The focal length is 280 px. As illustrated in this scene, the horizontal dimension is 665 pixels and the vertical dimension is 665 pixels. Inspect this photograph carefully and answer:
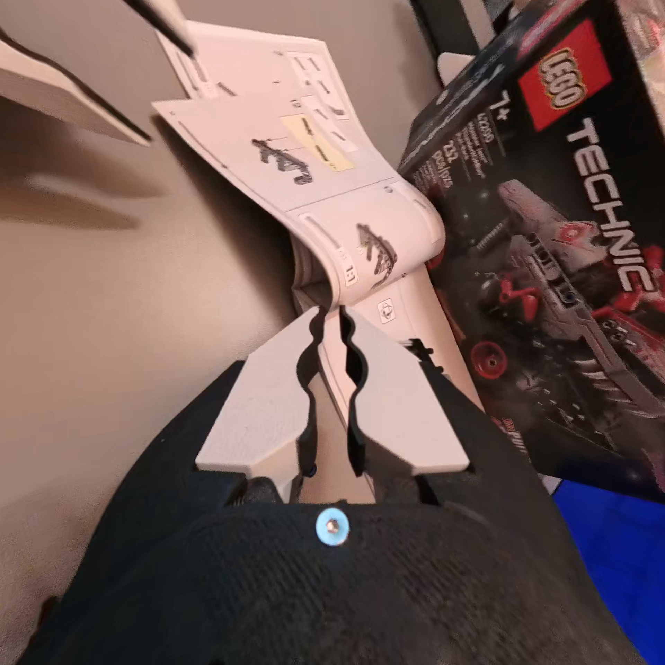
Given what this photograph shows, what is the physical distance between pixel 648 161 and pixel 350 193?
13.9 centimetres

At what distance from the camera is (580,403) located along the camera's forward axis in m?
0.18

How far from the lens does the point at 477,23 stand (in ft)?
1.20

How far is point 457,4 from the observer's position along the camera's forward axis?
345mm

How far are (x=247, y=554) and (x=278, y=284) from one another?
146 mm

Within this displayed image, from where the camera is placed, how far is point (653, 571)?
18.1 centimetres

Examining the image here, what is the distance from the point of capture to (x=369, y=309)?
0.20 m

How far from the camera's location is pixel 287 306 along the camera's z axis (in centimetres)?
17.5

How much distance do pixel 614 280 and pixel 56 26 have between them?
31.2 centimetres

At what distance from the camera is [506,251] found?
0.594 ft

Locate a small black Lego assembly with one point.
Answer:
(421, 349)

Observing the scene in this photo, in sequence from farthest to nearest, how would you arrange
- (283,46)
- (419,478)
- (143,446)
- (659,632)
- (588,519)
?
(588,519), (283,46), (659,632), (143,446), (419,478)

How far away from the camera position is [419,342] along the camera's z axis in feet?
0.68

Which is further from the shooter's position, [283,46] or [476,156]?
[283,46]

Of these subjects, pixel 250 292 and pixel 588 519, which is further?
pixel 588 519

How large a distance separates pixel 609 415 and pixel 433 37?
40.7 centimetres

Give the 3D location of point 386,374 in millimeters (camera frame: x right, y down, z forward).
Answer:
(17, 14, 89)

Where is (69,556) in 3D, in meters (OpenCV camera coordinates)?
(-0.106, 0.090, 0.112)
